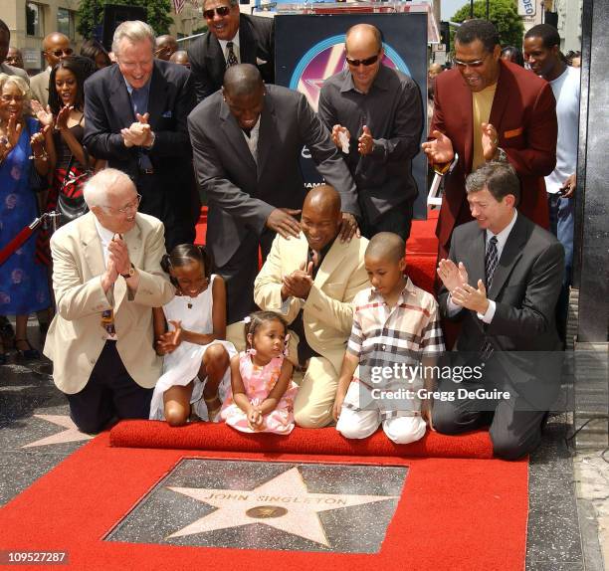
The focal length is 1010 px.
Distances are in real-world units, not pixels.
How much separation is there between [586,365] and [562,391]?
0.66 metres

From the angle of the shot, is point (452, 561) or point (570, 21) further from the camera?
point (570, 21)

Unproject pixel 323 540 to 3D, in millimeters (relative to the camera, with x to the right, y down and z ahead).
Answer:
(78, 1022, 4043)

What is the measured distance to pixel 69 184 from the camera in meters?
6.41

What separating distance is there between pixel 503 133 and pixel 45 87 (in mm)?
3817

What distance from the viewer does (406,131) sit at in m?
5.84

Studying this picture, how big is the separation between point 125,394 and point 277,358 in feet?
2.99

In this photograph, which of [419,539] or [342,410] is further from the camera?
[342,410]

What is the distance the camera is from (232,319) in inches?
237

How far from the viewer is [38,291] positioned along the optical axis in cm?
691

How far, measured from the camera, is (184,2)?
15.9 m

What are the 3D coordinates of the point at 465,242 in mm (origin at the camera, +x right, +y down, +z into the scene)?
(827, -223, 5195)

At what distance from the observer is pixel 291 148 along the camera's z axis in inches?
231

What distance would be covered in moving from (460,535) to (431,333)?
52.3 inches

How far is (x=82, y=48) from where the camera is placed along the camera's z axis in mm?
7746

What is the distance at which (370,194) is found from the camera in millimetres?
5879

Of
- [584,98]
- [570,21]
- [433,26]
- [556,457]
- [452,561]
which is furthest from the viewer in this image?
[570,21]

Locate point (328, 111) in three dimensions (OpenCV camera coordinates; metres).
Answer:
(0.14, -1.02, 5.93)

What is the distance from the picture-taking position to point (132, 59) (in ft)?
19.5

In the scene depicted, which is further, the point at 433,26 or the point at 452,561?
the point at 433,26

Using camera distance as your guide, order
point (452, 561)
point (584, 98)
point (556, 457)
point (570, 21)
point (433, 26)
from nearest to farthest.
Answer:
point (452, 561) → point (556, 457) → point (584, 98) → point (433, 26) → point (570, 21)

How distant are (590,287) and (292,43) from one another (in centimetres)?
280

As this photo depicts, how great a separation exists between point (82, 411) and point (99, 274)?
77cm
